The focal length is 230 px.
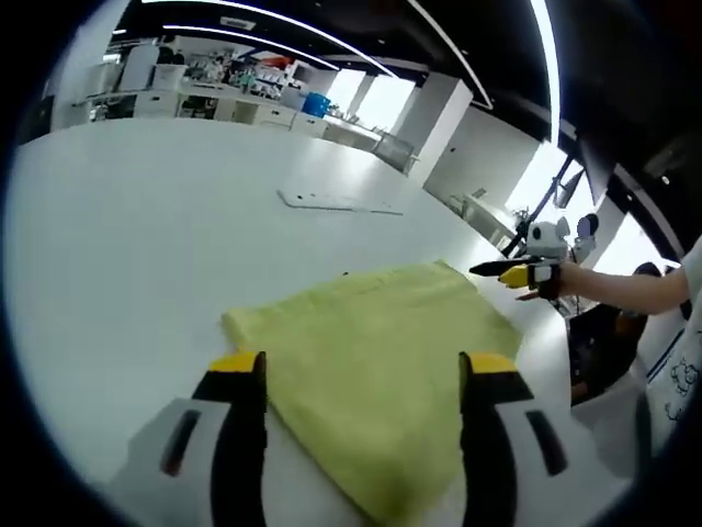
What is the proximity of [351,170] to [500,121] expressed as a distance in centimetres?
523.3

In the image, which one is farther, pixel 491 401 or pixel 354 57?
pixel 354 57

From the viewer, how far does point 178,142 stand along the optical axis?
0.343 metres

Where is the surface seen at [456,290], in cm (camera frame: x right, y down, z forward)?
(15.0, 5.3, 33.8)

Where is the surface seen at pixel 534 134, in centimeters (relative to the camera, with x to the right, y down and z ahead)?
(366.4, -257.4, 330.9)

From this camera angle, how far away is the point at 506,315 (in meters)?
0.369

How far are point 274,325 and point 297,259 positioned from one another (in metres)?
0.095

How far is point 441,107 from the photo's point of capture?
350.6 centimetres

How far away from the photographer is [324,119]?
2177mm

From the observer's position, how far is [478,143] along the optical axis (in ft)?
13.939

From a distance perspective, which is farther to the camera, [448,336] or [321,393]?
[448,336]

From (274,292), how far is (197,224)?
12.6cm

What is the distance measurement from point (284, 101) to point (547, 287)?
305.5 cm

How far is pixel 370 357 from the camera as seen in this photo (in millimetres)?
180

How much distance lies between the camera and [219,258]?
19.2 centimetres

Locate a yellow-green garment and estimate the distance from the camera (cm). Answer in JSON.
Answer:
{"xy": [378, 362], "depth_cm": 17.9}

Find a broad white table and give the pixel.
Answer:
(132,231)

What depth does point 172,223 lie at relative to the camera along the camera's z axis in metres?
0.190

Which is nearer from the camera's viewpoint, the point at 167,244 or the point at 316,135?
the point at 167,244
